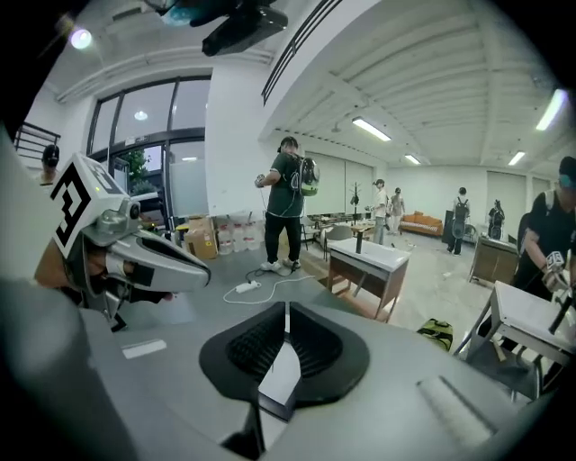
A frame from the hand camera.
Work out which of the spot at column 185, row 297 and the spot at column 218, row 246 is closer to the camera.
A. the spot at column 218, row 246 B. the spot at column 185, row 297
B. the spot at column 185, row 297
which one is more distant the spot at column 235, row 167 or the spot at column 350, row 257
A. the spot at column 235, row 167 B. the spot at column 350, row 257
A. the spot at column 235, row 167
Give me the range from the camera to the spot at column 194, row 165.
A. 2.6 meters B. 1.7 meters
A. 2.6 meters
